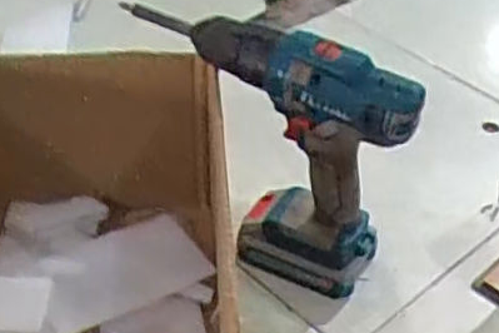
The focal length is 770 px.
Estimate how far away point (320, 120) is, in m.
0.601
